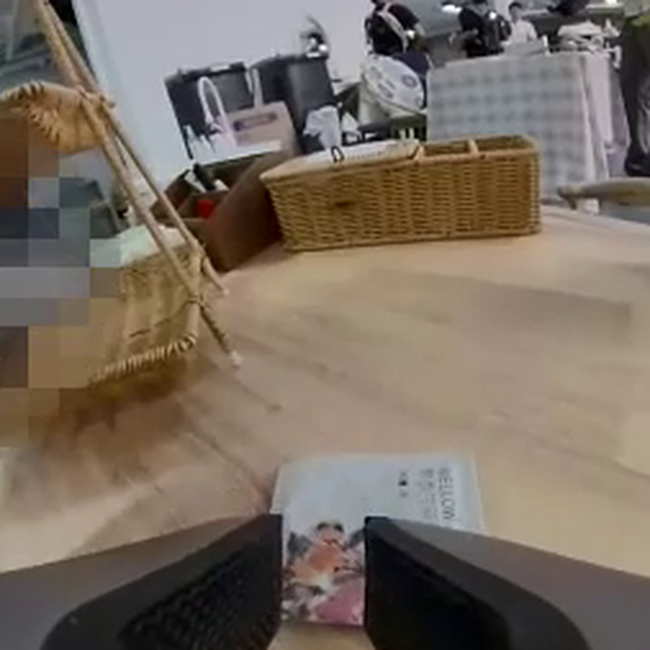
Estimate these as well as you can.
the basket seen at (414,188) width, estimated: 0.108 meters
the basket seen at (414,188) camera range: 0.398 meters
